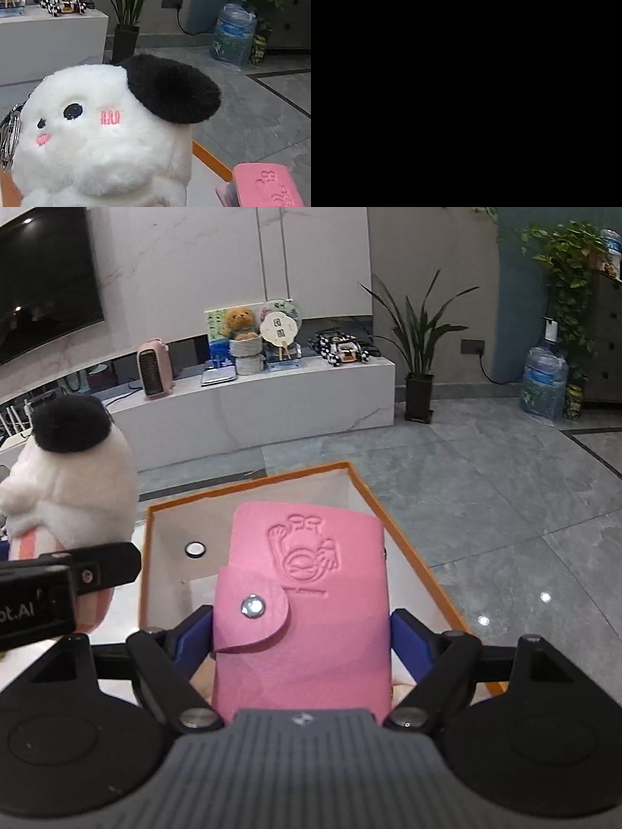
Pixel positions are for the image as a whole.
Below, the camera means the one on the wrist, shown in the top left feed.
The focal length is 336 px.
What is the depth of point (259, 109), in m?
1.658
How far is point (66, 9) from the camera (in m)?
1.511
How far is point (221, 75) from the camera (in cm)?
196.1
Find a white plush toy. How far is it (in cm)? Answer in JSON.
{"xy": [109, 158], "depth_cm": 10.3}
